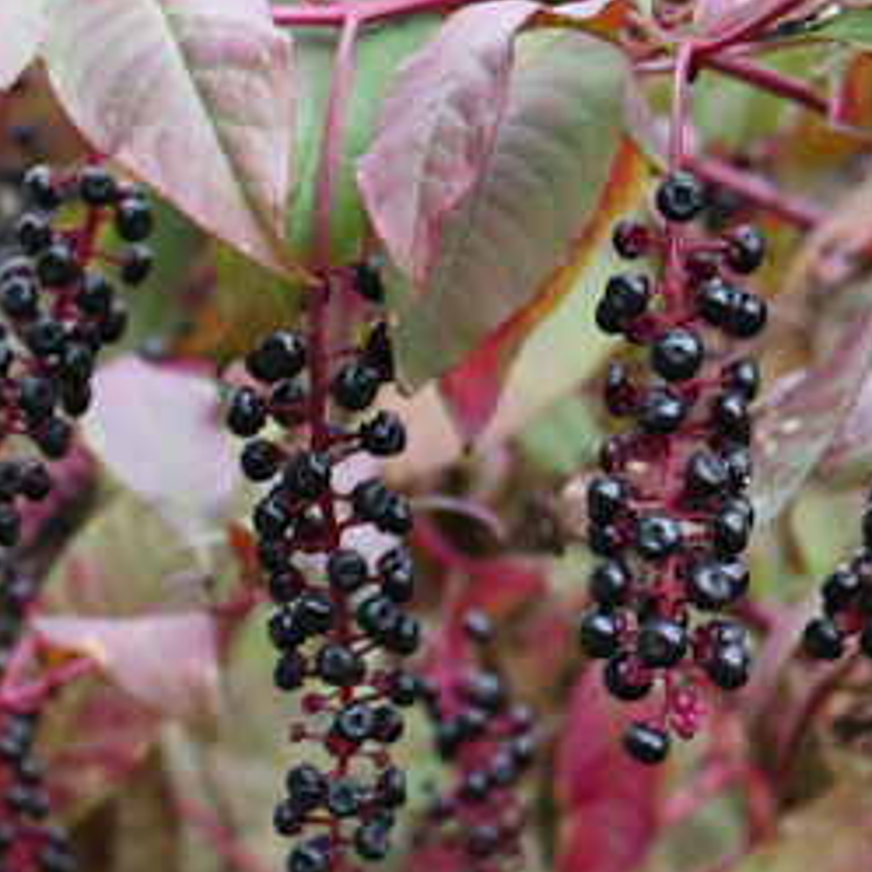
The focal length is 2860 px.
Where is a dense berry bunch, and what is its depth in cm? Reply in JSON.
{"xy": [334, 576], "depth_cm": 48.2}
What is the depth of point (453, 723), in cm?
70.5
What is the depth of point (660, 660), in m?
0.463
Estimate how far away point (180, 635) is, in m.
0.689
